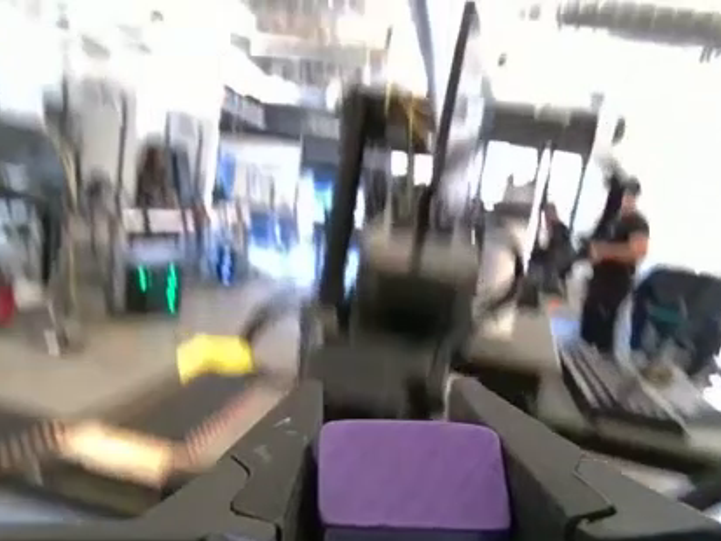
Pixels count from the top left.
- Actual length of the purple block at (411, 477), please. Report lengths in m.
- about 0.026 metres
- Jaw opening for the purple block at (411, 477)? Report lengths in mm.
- about 15 millimetres
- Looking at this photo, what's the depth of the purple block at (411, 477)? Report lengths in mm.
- about 74 millimetres
